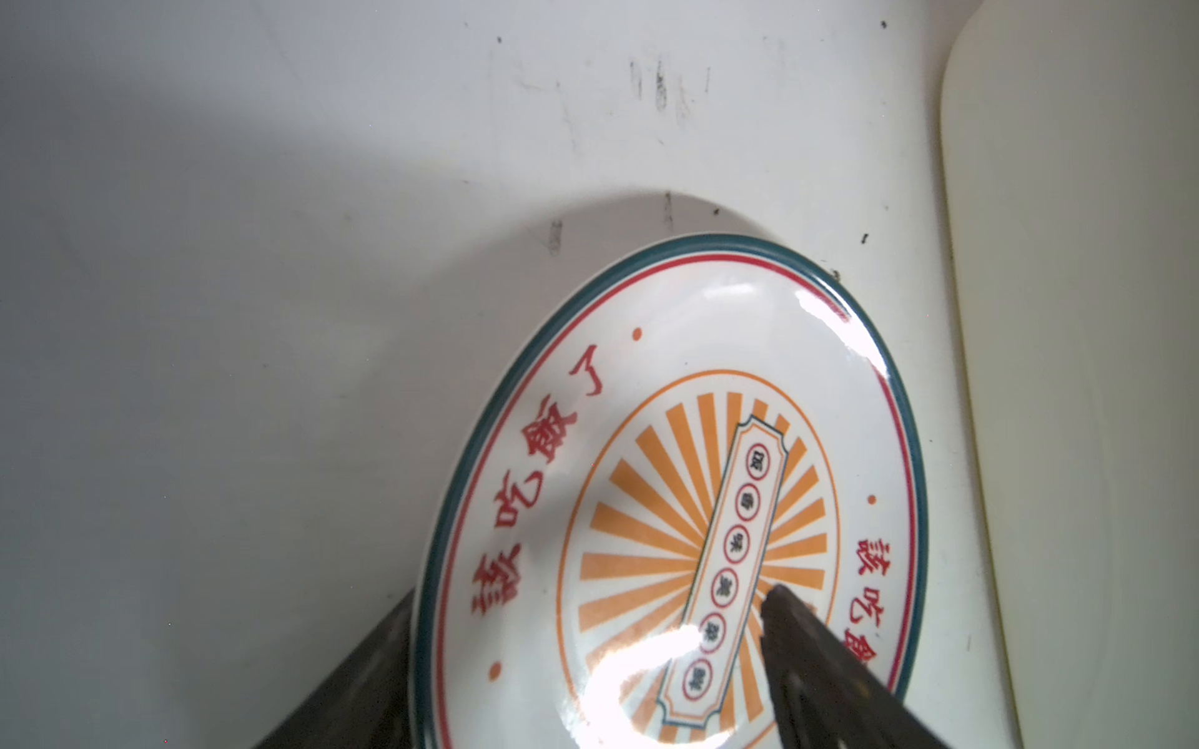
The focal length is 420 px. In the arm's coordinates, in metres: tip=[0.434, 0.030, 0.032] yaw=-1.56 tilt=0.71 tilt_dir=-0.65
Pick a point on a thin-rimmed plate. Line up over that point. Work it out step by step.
Thin-rimmed plate: pixel (689, 464)
Where the gripper would land: (570, 588)
Offset right in the picture ~ 0.036 m
Offset up in the picture ~ 0.026 m
Picture right, in the arm's axes = (cos(yaw), sin(yaw)) = (cos(-1.56), sin(-1.56)) = (0.011, -1.000)
Picture up, in the arm's axes = (-sin(yaw), cos(yaw)) = (1.000, 0.011)
Move = offset right * picture right + offset up * picture up = 0.036 * (0.011, -1.000) + 0.026 * (1.000, 0.011) = (0.026, -0.036) m
Target = tip + move = (0.434, 0.030) + (0.026, -0.036) = (0.460, -0.006) m
Length of the move = sqrt(0.026**2 + (-0.036)**2) = 0.044 m
Lined up to begin with (within 0.02 m)? 0.044 >= 0.02, so no
